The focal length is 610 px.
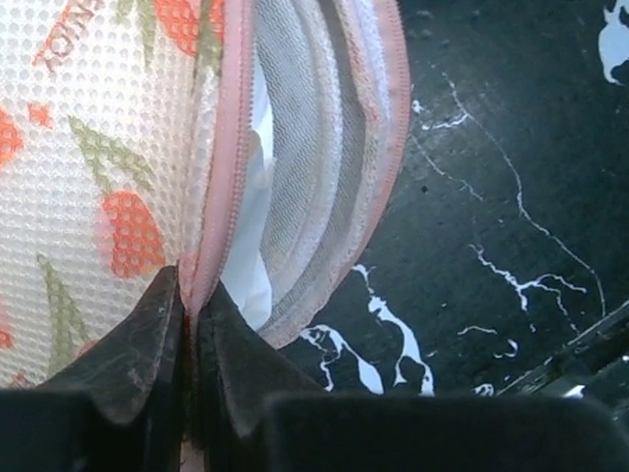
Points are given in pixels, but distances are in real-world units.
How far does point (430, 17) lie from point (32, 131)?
0.437 ft

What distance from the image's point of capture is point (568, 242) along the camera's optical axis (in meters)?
0.23

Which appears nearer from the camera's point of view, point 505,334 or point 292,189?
point 292,189

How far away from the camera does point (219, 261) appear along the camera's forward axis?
0.413 ft

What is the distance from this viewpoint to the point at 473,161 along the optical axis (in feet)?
0.71

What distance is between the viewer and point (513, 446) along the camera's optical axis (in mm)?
35

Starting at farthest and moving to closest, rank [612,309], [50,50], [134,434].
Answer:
[612,309], [50,50], [134,434]

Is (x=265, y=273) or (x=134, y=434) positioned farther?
(x=265, y=273)

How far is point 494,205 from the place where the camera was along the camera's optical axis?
222 millimetres

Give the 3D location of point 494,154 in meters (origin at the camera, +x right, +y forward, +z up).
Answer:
(0.059, 0.218, 0.028)

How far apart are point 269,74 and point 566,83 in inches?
4.64

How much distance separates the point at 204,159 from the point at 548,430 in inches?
4.16

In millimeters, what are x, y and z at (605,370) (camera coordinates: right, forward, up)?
(104, 244, -49)

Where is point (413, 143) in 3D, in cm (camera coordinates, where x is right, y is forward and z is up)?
(3.2, 21.2, 3.1)

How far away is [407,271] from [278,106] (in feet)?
0.30

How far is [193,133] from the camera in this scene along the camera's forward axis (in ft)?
0.45

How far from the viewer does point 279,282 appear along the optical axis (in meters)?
0.16

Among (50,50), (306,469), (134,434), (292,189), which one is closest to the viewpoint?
(306,469)

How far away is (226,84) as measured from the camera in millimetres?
119

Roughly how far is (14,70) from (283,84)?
6.6cm

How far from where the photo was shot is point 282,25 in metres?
0.14

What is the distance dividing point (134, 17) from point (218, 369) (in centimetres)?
8.9

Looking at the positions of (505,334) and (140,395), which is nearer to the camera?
(140,395)
